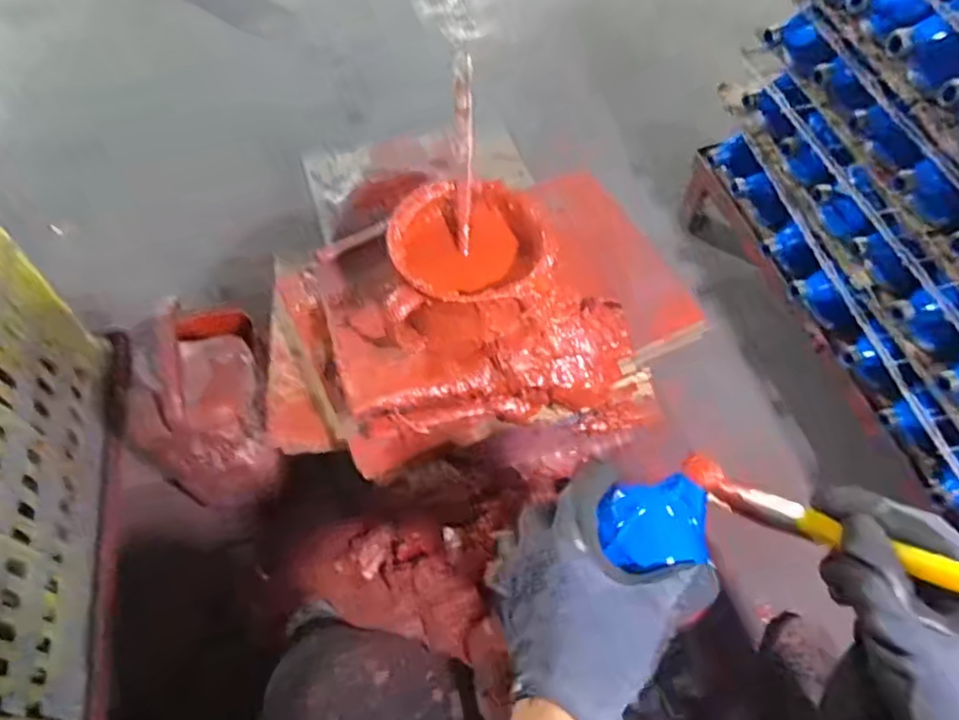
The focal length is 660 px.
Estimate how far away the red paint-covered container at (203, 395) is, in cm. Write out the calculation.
Edge pixels: (217, 308), (217, 509)
True span ≈ 23.4 cm
Apparent span = 509 - 308 = 201 px
Distance from the camera = focal length · true span / apparent span = 660 · 23.4 / 201 = 76.8 cm
